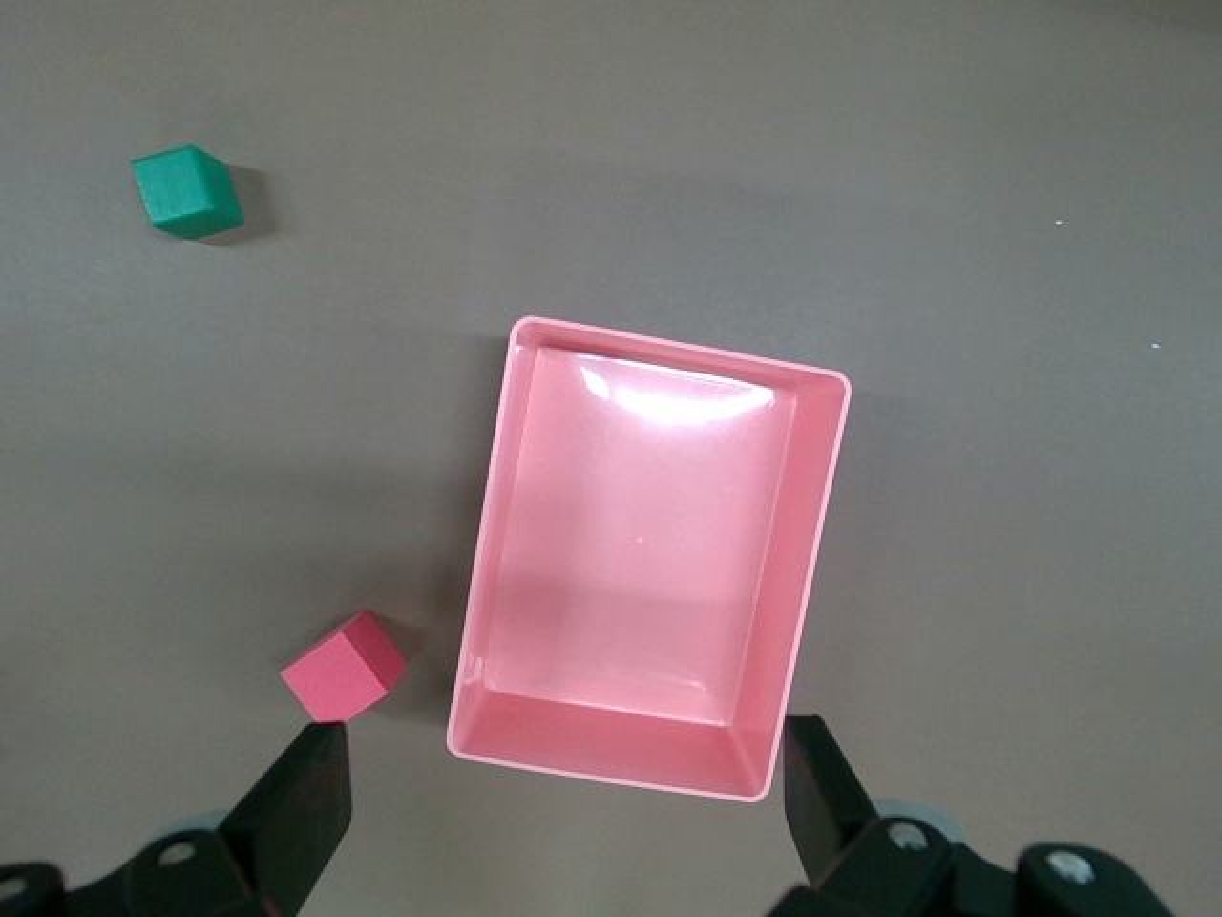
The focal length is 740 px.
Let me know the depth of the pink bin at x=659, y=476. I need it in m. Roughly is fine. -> 0.61 meters
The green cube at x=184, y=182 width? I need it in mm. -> 64 millimeters
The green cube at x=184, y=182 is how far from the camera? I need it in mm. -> 541 millimeters
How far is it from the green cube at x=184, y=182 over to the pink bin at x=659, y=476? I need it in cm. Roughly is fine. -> 42 centimeters
